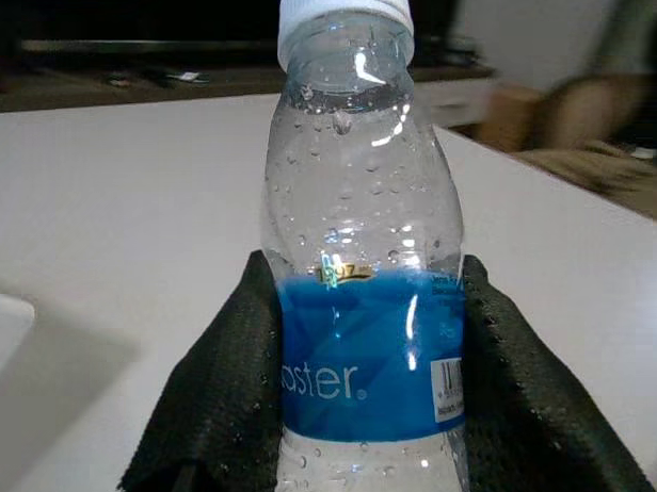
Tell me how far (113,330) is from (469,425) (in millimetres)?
235

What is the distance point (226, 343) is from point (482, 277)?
50 mm

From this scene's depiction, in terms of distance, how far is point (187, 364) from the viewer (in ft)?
0.212

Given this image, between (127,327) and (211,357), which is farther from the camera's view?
(127,327)

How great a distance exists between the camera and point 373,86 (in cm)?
8.2

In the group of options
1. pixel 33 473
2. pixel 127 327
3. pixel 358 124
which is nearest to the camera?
pixel 358 124

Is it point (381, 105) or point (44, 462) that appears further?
point (44, 462)

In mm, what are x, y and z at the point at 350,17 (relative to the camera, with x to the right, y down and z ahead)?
(4, -43, 81)

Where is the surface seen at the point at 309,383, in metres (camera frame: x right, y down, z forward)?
(-0.003, 0.023, 0.071)

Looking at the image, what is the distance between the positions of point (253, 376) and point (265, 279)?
0.023 meters

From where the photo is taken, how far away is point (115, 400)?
217mm

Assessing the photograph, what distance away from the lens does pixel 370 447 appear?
6.9cm

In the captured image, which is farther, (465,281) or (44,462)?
(44,462)

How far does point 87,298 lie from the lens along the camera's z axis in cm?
27.6

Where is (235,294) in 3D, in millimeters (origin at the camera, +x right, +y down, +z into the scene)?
(-17, 9, 78)

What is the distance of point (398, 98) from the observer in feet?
0.277

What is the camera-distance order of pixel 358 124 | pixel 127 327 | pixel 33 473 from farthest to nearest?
pixel 127 327 > pixel 33 473 > pixel 358 124

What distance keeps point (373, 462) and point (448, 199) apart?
5.2 centimetres

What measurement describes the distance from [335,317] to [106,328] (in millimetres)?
229

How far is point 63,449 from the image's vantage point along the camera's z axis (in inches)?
7.76

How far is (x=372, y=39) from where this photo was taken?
3.25 inches

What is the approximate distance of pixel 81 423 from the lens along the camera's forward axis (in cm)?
20.7

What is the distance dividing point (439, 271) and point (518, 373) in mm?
21
